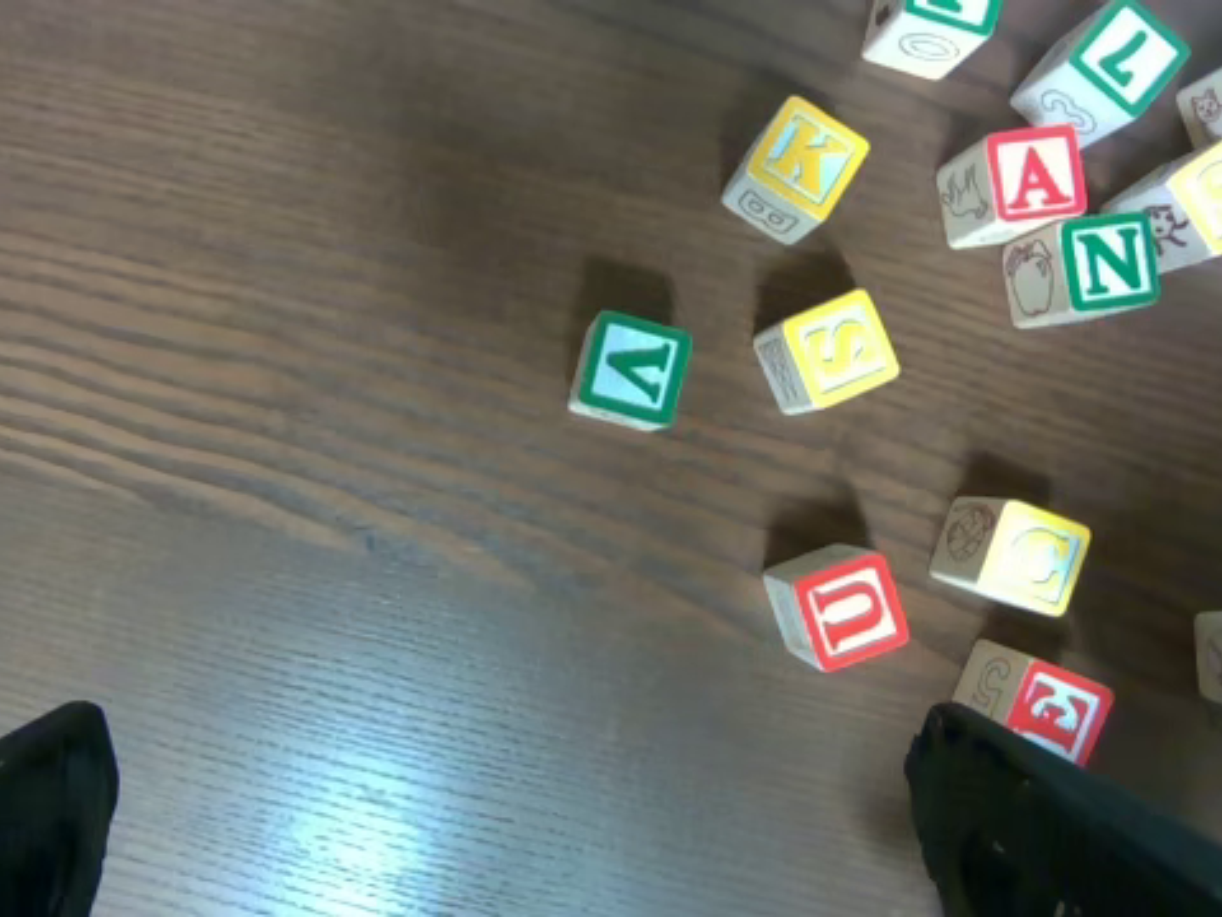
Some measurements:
Q1. How far is the yellow block near <808, 156> from me, looking through this camera?
A1. 25.9 cm.

Q2. To pick up the yellow block near <808, 156>, how wide is it across?
A2. 3.0 cm.

Q3. Compute the depth of the yellow cube near <1011, 548> in camera coordinates.
A3. 25.8 cm.

